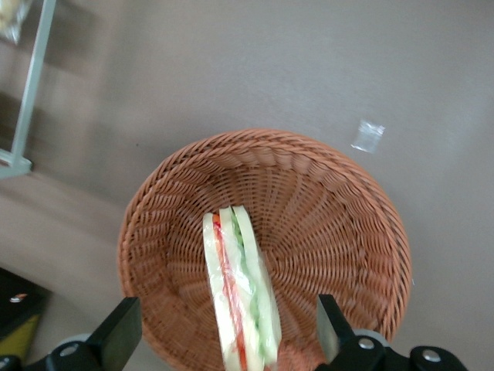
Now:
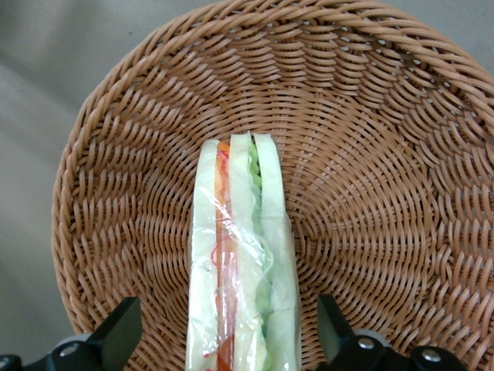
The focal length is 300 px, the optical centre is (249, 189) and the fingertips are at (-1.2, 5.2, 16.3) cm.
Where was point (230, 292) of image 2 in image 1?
[236, 309]
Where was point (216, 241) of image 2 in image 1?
[223, 282]
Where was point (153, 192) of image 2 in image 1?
[176, 247]
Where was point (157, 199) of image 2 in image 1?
[179, 250]
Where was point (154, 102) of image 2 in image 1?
[167, 196]
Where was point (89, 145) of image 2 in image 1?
[134, 233]
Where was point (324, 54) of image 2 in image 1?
[266, 155]
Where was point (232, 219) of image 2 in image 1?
[230, 267]
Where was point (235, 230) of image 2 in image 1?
[233, 274]
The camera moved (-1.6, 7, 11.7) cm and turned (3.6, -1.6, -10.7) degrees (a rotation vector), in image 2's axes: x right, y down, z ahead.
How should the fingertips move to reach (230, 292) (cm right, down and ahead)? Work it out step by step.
Same point in image 1: (236, 309)
Lens distortion: small, but the shift is too small to rely on once the turn is undone
Depth by eye ≈ 13.6 cm
Right of the camera = (x - centre x) * depth / focal length = (230 - 249) * 13.6 / 300 = -0.9 cm
Down from the camera = (y - centre y) * depth / focal length = (292 - 189) * 13.6 / 300 = 4.7 cm
Offset = (right, down, depth) - fingertips = (-0.9, 4.7, 13.6) - (-1.2, 5.2, 16.3) = (0.3, -0.5, -2.7) cm
Between the fingers? maybe
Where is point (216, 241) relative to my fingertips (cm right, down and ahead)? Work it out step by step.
Same point in image 1: (223, 282)
Lens distortion: small
Corrected for the turn = (223, 282) rotated by (-3.6, 1.6, 10.7) degrees = (212, 297)
Shift in y = 297 - 241 = 56 px
Pixels from centre = 297 - 189 = 108 px
Depth = (focal length * move down - pixels from centre * move ahead) / shift = (300 * 7 - 108 * 11.7) / 56 = (2100 - 1263.6) / 56 = 836.4 / 56 = 14.9 cm
Right of the camera = (x - centre x) * depth / focal length = (216 - 249) * 14.9 / 300 = -1.6 cm
Down from the camera = (y - centre y) * depth / focal length = (241 - 189) * 14.9 / 300 = 2.6 cm
Offset = (right, down, depth) - fingertips = (-1.6, 2.6, 14.9) - (-1.2, 5.2, 16.3) = (-0.4, -2.6, -1.4) cm
Between the fingers? no
